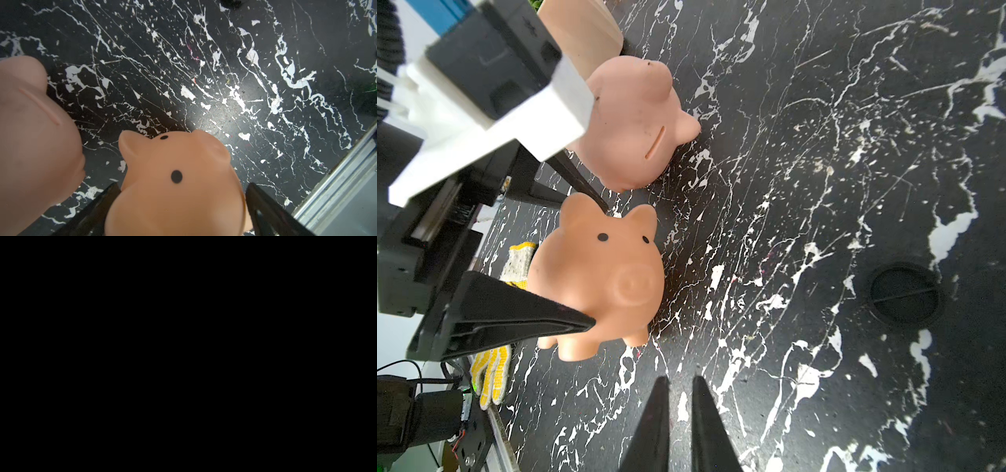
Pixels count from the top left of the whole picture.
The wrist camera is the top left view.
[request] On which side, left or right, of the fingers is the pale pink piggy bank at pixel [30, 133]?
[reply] For alignment with the pale pink piggy bank at pixel [30, 133], the direction of travel is left.
